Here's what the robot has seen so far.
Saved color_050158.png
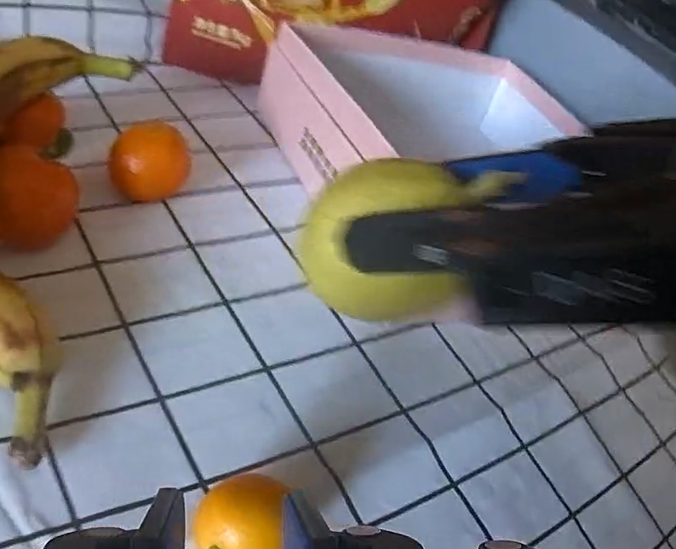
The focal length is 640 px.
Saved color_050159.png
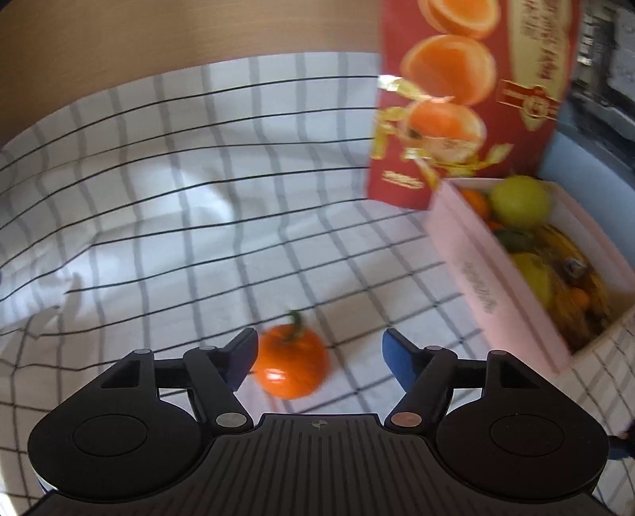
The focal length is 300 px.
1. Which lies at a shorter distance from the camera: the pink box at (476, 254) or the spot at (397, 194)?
The pink box at (476, 254).
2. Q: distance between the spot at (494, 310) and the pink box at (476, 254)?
~4.9 cm.
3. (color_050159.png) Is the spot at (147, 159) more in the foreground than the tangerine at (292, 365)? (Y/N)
N.
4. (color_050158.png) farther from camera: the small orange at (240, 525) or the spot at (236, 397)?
The spot at (236, 397).
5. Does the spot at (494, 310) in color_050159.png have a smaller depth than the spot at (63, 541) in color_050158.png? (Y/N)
N.
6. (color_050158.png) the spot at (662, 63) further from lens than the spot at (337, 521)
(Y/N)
Y.
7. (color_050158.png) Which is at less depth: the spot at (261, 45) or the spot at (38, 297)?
The spot at (38, 297).
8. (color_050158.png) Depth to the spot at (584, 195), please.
~12.6 cm.
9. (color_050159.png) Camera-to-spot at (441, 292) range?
~24.9 cm.
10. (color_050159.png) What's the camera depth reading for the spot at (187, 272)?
~25.1 cm.
